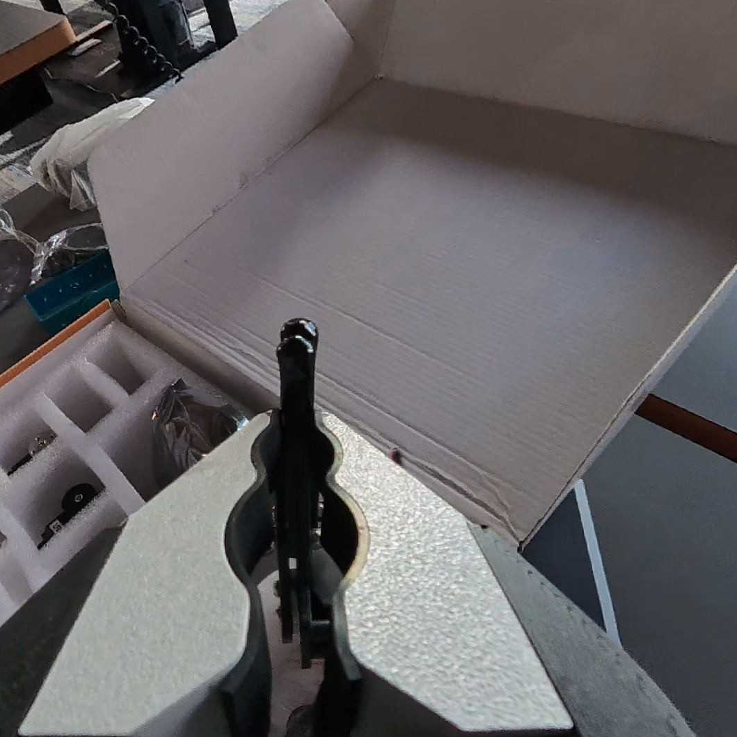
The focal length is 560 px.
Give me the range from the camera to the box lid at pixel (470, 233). 36.7 cm
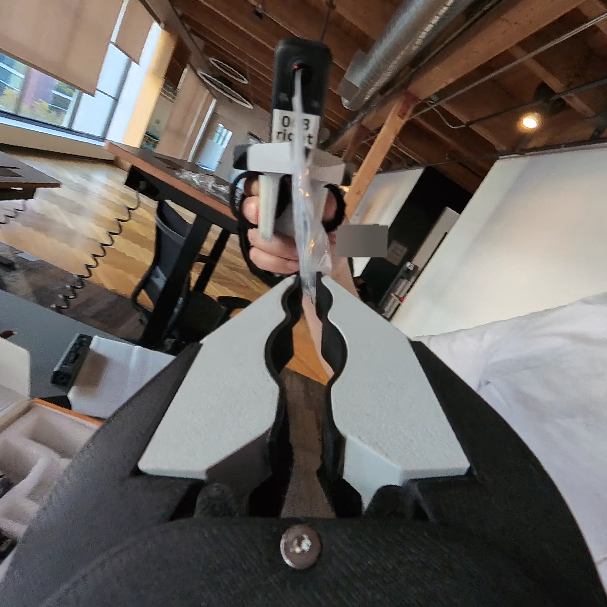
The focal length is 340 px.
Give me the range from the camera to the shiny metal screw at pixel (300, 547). 5.2 cm
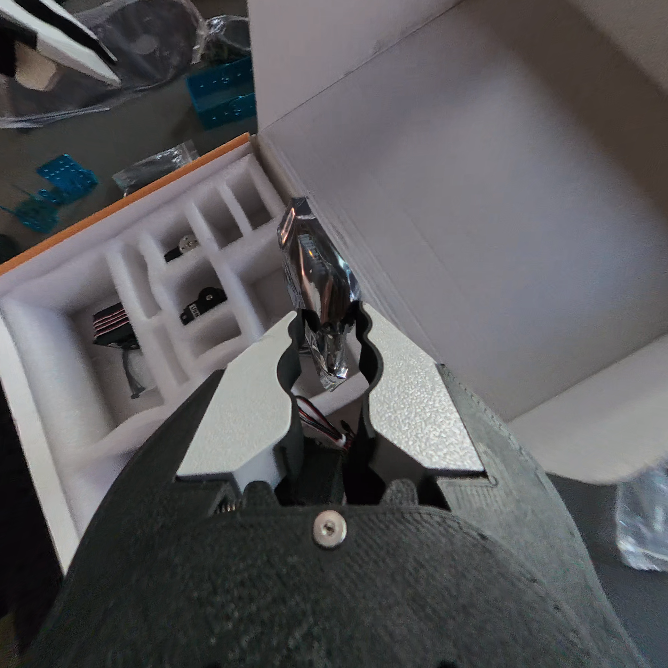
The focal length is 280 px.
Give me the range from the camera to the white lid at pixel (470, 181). 22.5 cm
